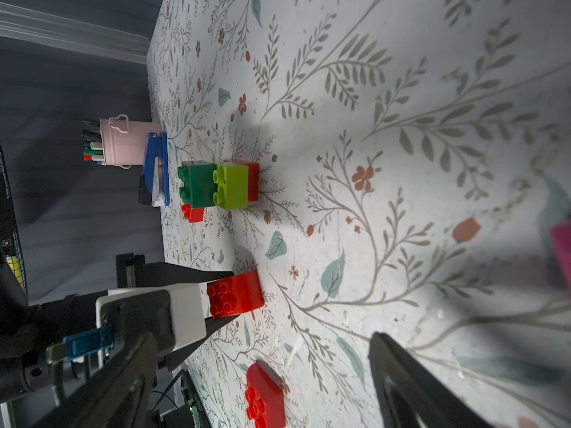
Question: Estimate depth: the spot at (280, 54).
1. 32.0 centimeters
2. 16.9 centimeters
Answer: 2. 16.9 centimeters

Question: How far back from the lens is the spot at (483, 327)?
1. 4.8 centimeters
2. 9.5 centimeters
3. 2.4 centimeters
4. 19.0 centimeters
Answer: 2. 9.5 centimeters

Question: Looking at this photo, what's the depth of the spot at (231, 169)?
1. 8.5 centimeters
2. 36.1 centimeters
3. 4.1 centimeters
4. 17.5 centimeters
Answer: 4. 17.5 centimeters

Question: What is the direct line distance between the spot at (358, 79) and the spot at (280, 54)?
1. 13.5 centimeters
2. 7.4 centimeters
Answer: 2. 7.4 centimeters

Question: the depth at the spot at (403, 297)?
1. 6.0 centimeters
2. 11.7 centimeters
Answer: 2. 11.7 centimeters

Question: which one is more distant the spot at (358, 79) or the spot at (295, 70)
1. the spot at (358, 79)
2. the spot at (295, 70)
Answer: 2. the spot at (295, 70)

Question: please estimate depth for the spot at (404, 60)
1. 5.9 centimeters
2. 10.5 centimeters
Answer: 2. 10.5 centimeters

